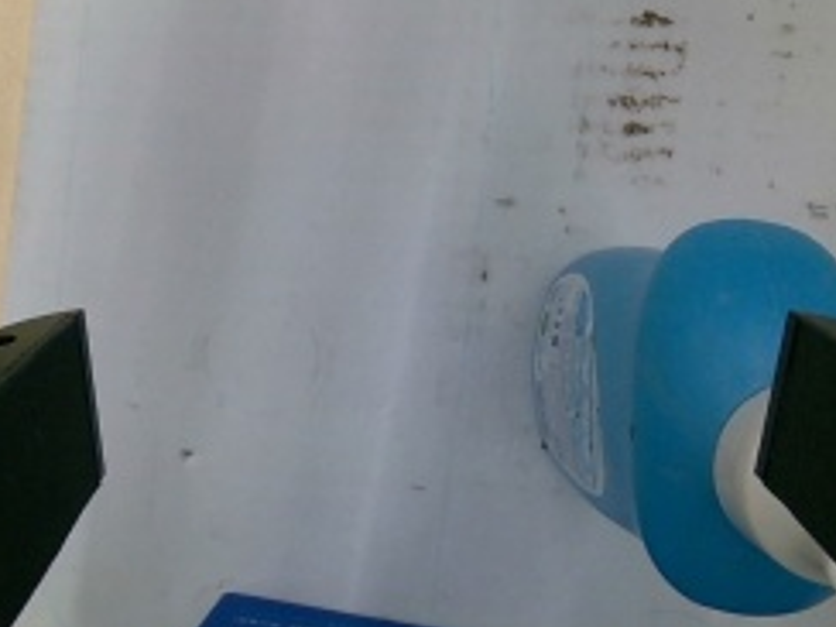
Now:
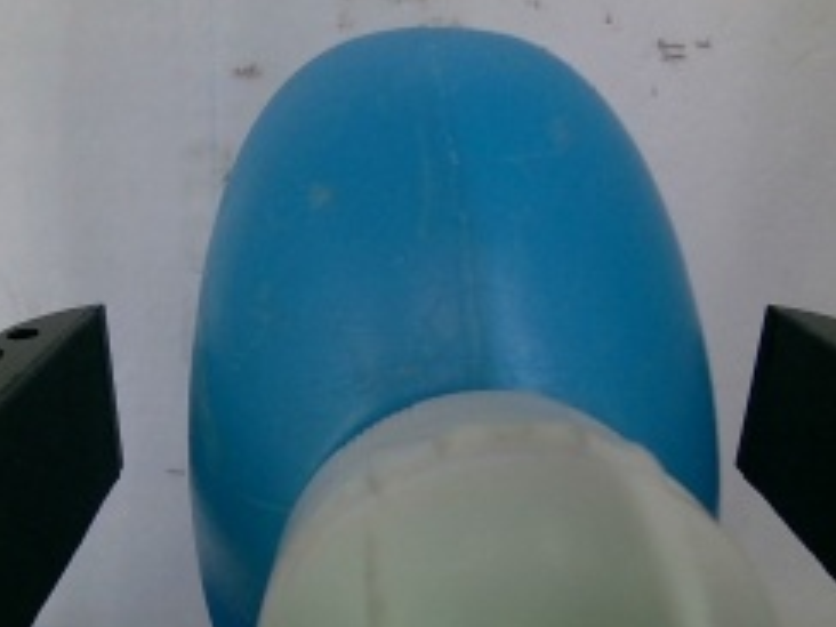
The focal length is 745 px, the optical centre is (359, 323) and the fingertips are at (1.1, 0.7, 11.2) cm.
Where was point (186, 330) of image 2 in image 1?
[442, 380]
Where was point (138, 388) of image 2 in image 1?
[398, 420]
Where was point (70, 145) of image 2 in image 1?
[373, 241]
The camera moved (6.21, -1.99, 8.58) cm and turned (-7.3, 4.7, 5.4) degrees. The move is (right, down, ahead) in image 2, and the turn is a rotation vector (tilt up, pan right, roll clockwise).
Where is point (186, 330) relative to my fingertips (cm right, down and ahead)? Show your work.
Match in image 1: (442, 380)
Lens distortion: small
Corrected for the turn = (442, 380) rotated by (7.3, -4.7, -5.4) degrees = (381, 280)
Disparity in x = 381 − 186 = 195 px
Pixels from centre = 381 − 359 = 22 px
Depth = (focal length × move right − pixels from centre × move ahead) ÷ disparity = (745 × 6.21 − 22 × 8.58) ÷ 195 = (4626.45 − 188.76) ÷ 195 = 4437.69 ÷ 195 = 22.8 cm
Right of the camera = (x − centre x) × depth ÷ focal length = (186 − 359) × 22.8 ÷ 745 = -5.3 cm
Down from the camera = (y − centre y) × depth ÷ focal length = (330 − 323) × 22.8 ÷ 745 = 0.2 cm
Offset = (right, down, depth) − fingertips = (-5.3, 0.2, 22.8) − (1.1, 0.7, 11.2) = (-6.4, -0.5, 11.6) cm
Between the fingers? no
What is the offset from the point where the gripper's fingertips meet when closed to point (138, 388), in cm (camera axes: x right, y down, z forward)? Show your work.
Match in image 1: (398, 420)
Lens distortion: small
Corrected for the turn = (398, 420) rotated by (7.3, -4.7, -5.4) degrees = (341, 323)
Disparity in x = 341 − 138 = 203 px
Pixels from centre = 341 − 359 = -18 px
Depth = (focal length × move right − pixels from centre × move ahead) ÷ disparity = (745 × 6.21 − (-18) × 8.58) ÷ 203 = (4626.45 − (-154.44)) ÷ 203 = 4780.89 ÷ 203 = 23.6 cm
Right of the camera = (x − centre x) × depth ÷ focal length = (138 − 359) × 23.6 ÷ 745 = -7.0 cm
Down from the camera = (y − centre y) × depth ÷ focal length = (388 − 323) × 23.6 ÷ 745 = 2.1 cm
Offset = (right, down, depth) − fingertips = (-7.0, 2.1, 23.6) − (1.1, 0.7, 11.2) = (-8.1, 1.4, 12.4) cm
Between the fingers? no
